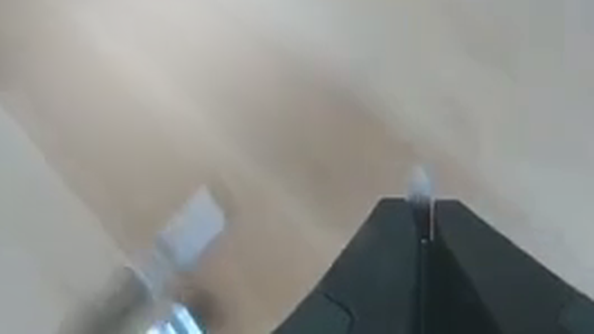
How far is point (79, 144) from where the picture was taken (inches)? 9.6 inches
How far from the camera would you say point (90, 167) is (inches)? 9.4 inches
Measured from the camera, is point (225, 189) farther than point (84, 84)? No
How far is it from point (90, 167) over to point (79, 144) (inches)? 0.4 inches
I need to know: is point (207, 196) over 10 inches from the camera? No
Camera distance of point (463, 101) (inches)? 8.2 inches
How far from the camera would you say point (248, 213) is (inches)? 8.4 inches
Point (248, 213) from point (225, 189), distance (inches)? 0.5 inches
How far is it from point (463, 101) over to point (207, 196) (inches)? 3.2 inches
